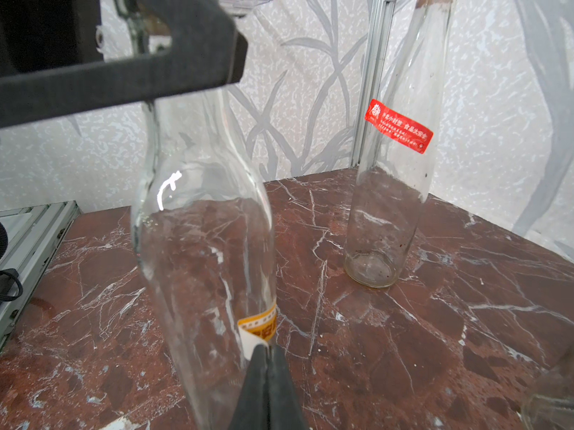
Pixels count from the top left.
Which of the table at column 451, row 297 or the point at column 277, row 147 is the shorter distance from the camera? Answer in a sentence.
When the table at column 451, row 297 and the point at column 277, row 147 are compared by distance to the camera, the closer is the table at column 451, row 297.

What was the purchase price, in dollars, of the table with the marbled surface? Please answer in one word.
Unknown

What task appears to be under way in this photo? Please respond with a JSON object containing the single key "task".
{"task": "handling glass bottles with a gripper"}

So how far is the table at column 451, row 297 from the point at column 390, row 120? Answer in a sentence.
Taking depth into account, the table at column 451, row 297 and the point at column 390, row 120 are 217 mm apart.

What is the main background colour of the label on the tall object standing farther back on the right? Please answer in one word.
Red

